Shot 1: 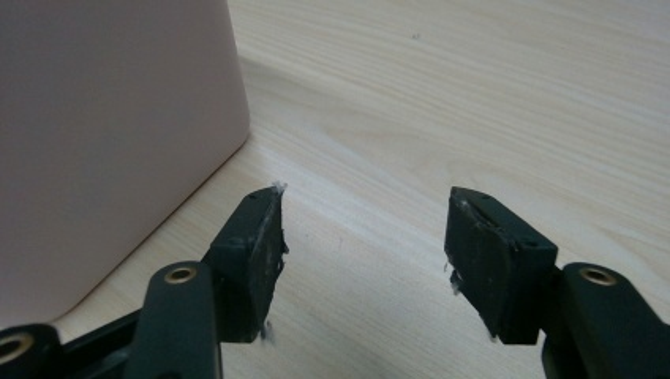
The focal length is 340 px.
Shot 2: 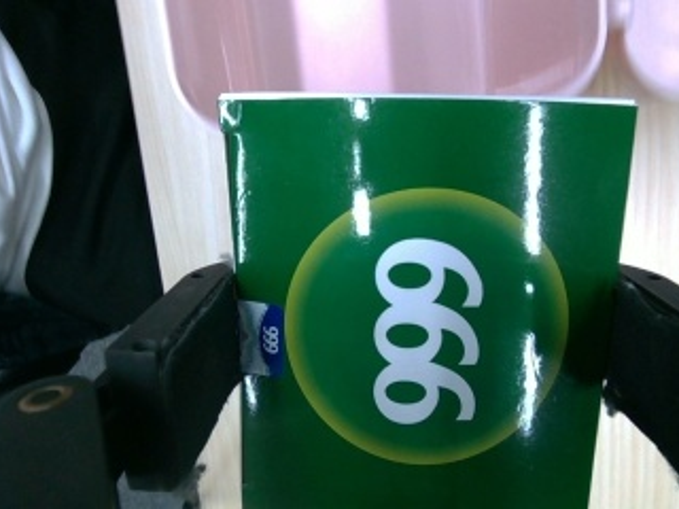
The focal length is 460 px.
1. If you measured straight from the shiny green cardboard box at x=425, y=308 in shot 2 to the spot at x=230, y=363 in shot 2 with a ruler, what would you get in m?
0.038m
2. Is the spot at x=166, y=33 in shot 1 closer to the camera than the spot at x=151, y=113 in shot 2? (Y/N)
Y
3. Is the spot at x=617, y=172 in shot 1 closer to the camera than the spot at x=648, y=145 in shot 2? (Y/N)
Y
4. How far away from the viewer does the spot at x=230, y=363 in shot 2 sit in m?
0.089m
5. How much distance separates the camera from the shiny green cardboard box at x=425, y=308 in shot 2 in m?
0.085m
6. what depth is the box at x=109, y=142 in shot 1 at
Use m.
0.127m
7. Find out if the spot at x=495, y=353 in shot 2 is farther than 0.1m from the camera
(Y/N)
N
